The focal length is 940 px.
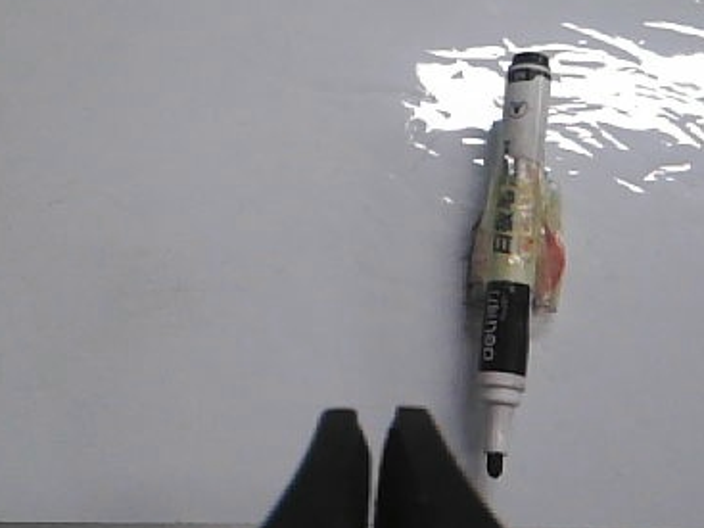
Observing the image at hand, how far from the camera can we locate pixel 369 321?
310 mm

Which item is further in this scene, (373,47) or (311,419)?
(373,47)

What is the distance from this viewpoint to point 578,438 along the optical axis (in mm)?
299

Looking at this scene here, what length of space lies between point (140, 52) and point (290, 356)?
124 millimetres

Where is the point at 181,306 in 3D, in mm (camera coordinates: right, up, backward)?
(-55, -14, -310)

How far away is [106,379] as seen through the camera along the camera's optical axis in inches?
11.92

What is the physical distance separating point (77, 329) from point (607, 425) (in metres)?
0.171

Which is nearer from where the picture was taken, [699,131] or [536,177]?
[536,177]

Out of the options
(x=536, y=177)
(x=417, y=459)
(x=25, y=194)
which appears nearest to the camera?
(x=417, y=459)

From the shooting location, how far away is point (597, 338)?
30.9cm

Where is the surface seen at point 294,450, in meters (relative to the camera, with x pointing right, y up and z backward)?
(-0.018, -0.057, -0.297)

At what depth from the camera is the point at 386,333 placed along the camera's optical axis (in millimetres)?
309

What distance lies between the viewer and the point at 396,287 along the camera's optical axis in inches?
12.36

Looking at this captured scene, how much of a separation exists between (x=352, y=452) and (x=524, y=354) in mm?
193

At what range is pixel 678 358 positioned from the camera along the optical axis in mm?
308

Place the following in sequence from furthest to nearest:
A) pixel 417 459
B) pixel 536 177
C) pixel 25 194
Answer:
pixel 25 194, pixel 536 177, pixel 417 459

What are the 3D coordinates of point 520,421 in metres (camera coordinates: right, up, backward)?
(0.053, -0.049, -0.301)

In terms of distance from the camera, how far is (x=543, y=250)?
0.981ft

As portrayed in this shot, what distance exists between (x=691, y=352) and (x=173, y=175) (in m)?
0.182

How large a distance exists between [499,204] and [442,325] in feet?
0.145

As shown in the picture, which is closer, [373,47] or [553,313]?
[553,313]

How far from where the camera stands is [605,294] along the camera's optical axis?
0.314 meters

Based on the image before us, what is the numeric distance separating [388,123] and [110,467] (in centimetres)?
14.5
